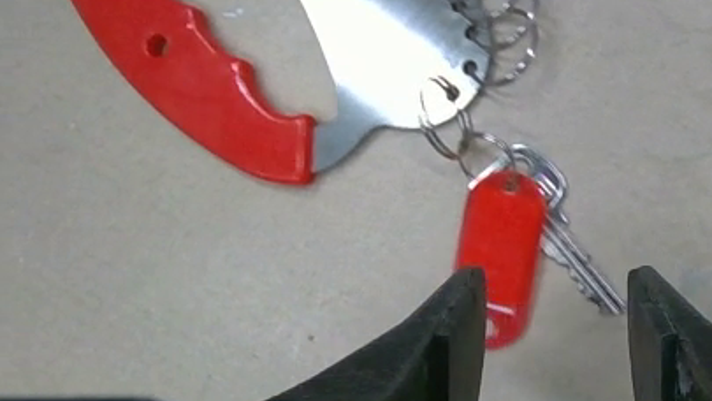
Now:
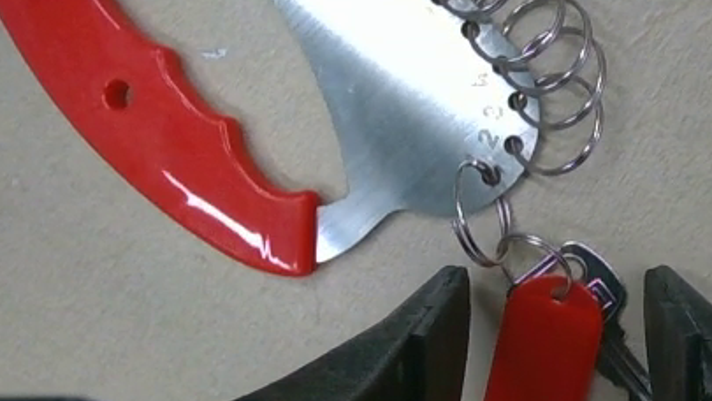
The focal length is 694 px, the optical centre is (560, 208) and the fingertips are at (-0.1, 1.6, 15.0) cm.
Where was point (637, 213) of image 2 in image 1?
[572, 119]
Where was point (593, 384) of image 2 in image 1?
[542, 265]
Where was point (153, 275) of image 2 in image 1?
[181, 195]
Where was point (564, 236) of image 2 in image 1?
[514, 140]
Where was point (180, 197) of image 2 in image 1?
[205, 127]
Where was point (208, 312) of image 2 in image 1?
[225, 223]
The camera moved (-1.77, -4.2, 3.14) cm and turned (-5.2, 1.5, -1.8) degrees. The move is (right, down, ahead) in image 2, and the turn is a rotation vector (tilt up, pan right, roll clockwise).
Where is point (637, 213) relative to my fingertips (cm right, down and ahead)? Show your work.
Same point in image 1: (572, 119)
Lens distortion: small
Without the rotation = (572, 119) rotated by (5.2, -1.5, 1.8) degrees = (558, 54)
Parallax in y = 54 − 213 = -159 px
Pixels from centre = 54 − 208 = -154 px
Depth = (focal length × move down − pixels from centre × move ahead) / parallax = (694 × (-4.2) − (-154) × 3.14) / (-159) = (-2914.8 − (-483.56)) / (-159) = -2431.24 / (-159) = 15.3 cm
Right of the camera = (x − centre x) × depth / focal length = (637 − 560) × 15.3 / 694 = 1.7 cm
Down from the camera = (y − centre y) × depth / focal length = (213 − 208) × 15.3 / 694 = 0.1 cm
From the fingertips = (right, down, depth) − fingertips = (1.7, 0.1, 15.3) − (-0.1, 1.6, 15.0) = (1.8, -1.5, 0.3) cm
Between the fingers? maybe
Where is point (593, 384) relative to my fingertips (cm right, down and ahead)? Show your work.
Same point in image 1: (542, 265)
Lens distortion: small
Without the rotation = (542, 265) rotated by (5.2, -1.5, 1.8) degrees = (523, 201)
Parallax in y = 201 − 384 = -183 px
Pixels from centre = 201 − 208 = -7 px
Depth = (focal length × move down − pixels from centre × move ahead) / parallax = (694 × (-4.2) − (-7) × 3.14) / (-183) = (-2914.8 − (-21.98)) / (-183) = -2892.82 / (-183) = 15.8 cm
Right of the camera = (x − centre x) × depth / focal length = (593 − 560) × 15.8 / 694 = 0.8 cm
Down from the camera = (y − centre y) × depth / focal length = (384 − 208) × 15.8 / 694 = 4.0 cm
From the fingertips = (right, down, depth) − fingertips = (0.8, 4.0, 15.8) − (-0.1, 1.6, 15.0) = (0.9, 2.4, 0.8) cm
Between the fingers? no
